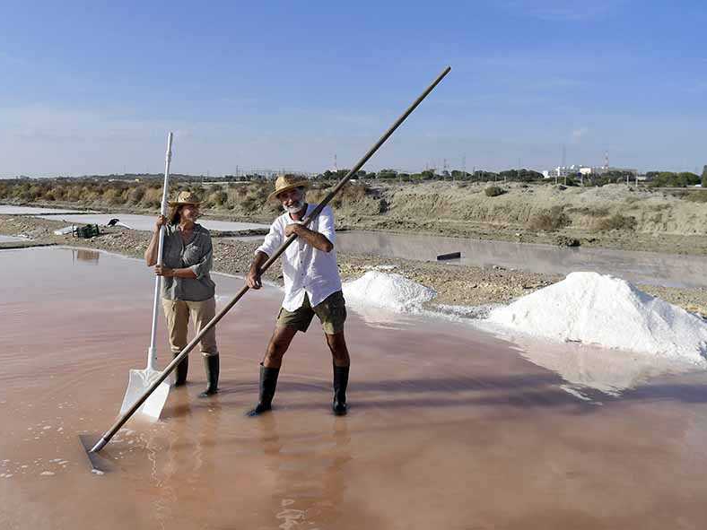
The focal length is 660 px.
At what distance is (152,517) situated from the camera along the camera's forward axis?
2.99 metres

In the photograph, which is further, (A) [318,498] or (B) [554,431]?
(B) [554,431]

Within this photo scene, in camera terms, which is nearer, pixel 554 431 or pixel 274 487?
pixel 274 487

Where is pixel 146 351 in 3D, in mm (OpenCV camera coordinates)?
(-1777, 748, 5716)

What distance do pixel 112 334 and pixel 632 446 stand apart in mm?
4706

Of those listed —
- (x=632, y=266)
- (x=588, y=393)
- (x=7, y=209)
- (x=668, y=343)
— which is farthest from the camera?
(x=7, y=209)

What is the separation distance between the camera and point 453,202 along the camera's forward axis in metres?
28.6

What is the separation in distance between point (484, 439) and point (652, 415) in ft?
4.17

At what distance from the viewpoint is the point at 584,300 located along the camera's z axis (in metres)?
6.56

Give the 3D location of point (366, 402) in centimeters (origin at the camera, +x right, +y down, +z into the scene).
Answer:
(9, 95, 458)

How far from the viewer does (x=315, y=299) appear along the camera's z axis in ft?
13.0

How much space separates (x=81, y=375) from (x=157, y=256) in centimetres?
140

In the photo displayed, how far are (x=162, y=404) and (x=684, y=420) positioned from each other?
3339mm

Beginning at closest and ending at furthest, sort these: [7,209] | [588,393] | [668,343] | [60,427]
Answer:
[60,427] → [588,393] → [668,343] → [7,209]

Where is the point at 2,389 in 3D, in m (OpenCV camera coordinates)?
(-2.45, 0.87, 4.66)

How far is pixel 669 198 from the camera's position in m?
23.1

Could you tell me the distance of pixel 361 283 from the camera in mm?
8523

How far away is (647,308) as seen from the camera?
6.25 meters

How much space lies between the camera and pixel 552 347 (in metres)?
6.10

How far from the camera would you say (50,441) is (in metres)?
3.79

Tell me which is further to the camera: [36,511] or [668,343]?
[668,343]

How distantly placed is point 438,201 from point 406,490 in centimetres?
2637

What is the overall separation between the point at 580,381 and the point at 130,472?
11.0 ft
